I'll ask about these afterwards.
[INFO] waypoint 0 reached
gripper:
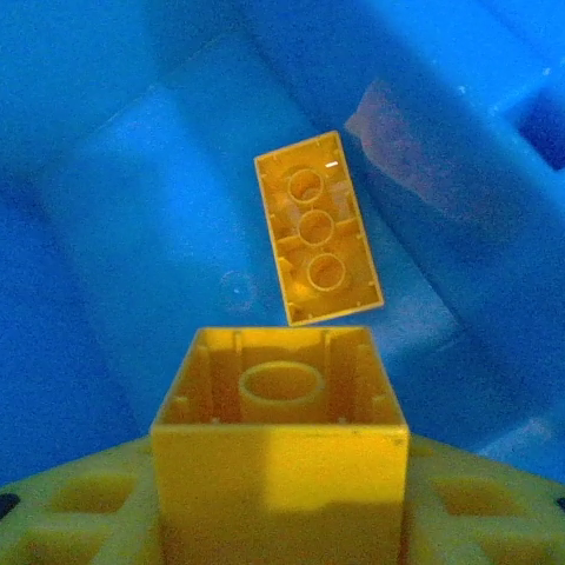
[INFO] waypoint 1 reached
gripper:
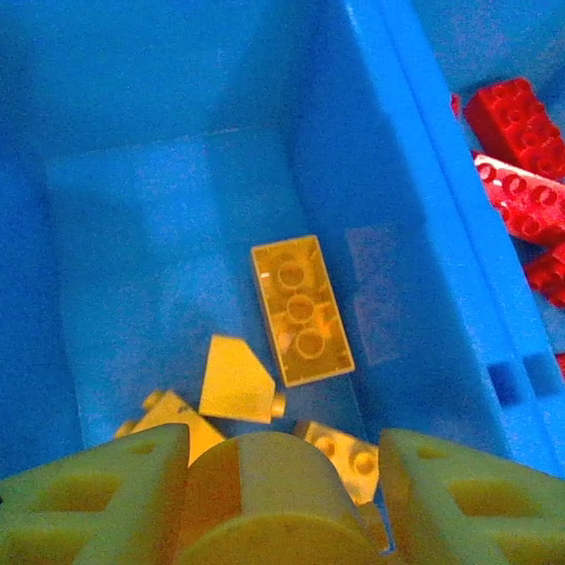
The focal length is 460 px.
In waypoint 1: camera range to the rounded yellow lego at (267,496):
0.075 m
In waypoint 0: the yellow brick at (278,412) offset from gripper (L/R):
Left 0.001 m
